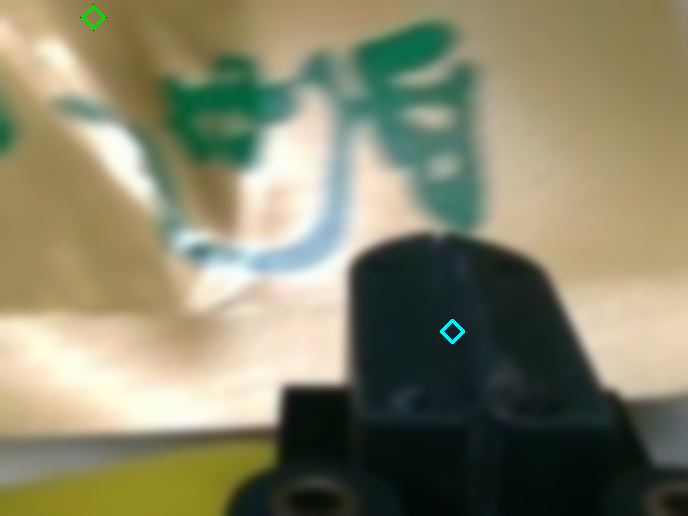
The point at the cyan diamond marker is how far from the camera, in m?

0.083

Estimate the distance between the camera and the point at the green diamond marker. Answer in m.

0.132

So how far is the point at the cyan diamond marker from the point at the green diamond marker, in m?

0.071

